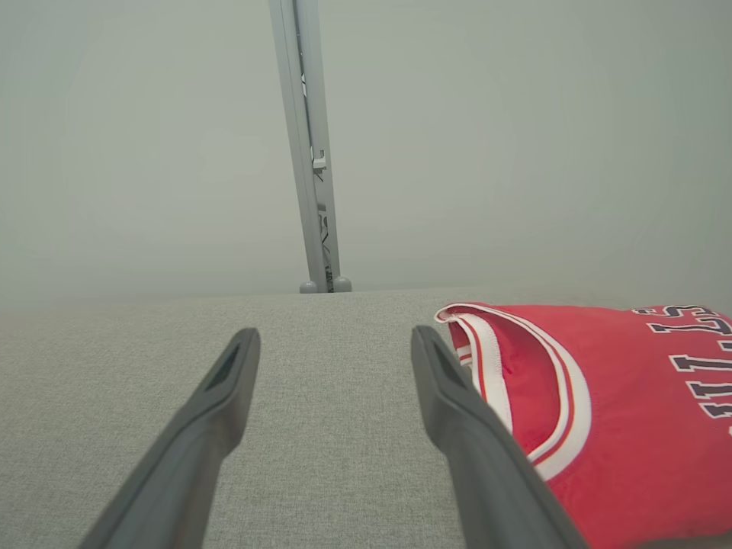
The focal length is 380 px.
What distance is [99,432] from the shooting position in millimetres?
278

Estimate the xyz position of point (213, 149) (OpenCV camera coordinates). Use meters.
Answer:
(-0.286, -0.234, 0.689)

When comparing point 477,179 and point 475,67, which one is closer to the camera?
point 475,67

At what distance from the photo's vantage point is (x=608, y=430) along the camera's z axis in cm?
22.4

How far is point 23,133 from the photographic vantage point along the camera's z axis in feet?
2.159

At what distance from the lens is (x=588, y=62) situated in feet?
2.162

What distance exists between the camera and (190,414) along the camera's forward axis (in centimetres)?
7.2

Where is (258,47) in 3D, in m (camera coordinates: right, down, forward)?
(-0.181, -0.377, 0.630)

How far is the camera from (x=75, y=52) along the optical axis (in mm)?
615

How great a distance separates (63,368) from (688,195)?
1033 mm

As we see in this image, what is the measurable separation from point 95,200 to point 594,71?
93.9 centimetres

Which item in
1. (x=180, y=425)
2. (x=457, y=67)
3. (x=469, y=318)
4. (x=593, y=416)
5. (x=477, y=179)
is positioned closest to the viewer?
(x=180, y=425)

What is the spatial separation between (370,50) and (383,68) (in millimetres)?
35

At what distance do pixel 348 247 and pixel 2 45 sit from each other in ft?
2.344

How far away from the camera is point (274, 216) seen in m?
0.745

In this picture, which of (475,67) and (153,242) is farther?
(153,242)

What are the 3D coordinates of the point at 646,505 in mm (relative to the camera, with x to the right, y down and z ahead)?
(144, 118, 191)

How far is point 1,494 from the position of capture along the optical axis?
0.231 metres

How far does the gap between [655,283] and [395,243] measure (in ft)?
1.820

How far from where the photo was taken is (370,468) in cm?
25.2

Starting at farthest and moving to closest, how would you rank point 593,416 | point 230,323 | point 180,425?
point 230,323 > point 593,416 > point 180,425

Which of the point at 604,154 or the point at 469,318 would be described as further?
the point at 604,154

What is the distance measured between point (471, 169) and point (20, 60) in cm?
82.9
